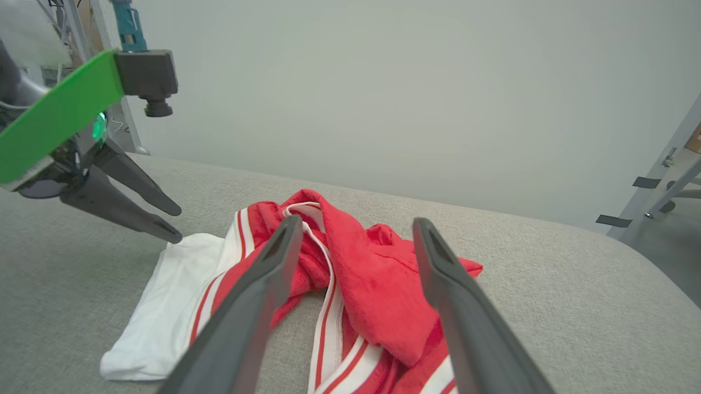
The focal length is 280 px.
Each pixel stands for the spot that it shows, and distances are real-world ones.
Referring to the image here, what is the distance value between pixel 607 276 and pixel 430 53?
41.2 cm

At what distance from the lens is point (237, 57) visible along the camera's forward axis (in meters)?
0.56

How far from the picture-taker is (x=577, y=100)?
471 millimetres

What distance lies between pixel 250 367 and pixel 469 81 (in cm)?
54.7

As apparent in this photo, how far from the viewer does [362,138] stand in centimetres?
59.1

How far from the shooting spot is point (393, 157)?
0.60m

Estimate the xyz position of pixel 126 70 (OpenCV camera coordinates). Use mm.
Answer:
(-143, -81, 170)

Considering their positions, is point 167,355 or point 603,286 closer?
point 167,355

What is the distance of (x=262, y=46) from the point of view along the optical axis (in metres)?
0.54

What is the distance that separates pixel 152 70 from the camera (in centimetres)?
17.7

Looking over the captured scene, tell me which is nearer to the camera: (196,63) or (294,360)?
(294,360)

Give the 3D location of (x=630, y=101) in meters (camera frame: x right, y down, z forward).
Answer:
(0.471, -0.161, 0.453)

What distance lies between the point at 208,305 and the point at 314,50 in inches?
19.14

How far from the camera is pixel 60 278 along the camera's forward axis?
0.23 meters

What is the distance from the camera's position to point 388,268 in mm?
205

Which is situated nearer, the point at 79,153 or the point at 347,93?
the point at 79,153

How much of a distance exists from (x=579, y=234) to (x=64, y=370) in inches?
22.04
